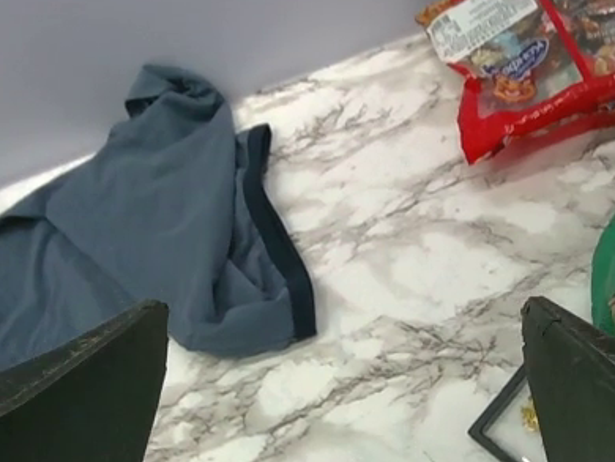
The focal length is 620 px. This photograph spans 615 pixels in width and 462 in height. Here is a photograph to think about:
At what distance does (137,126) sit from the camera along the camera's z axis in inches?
27.31

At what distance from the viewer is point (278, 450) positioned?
1.497ft

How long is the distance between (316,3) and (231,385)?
15.42 inches

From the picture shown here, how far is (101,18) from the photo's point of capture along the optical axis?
64.4 cm

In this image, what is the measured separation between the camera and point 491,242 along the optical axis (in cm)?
48.3

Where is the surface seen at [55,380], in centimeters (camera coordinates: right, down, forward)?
(-3.9, 2.3, 10.0)

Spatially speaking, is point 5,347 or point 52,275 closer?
point 5,347

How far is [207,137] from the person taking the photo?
67.0 centimetres

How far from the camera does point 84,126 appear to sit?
2.475ft

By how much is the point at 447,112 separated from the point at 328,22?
6.86 inches

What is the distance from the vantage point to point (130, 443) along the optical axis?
0.128 m

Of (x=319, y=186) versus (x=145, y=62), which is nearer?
(x=319, y=186)

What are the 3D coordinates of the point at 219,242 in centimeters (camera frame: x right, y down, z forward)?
(-7.5, 1.0, 55.3)

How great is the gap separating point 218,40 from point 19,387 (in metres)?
0.621

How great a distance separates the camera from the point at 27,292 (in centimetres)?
64.2

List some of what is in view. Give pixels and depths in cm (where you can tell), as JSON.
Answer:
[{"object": "brooch", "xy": [532, 412]}, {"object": "small black-framed box", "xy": [503, 432], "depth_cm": 39.5}]

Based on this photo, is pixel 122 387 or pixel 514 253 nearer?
pixel 122 387

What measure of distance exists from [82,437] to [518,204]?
1.453 feet
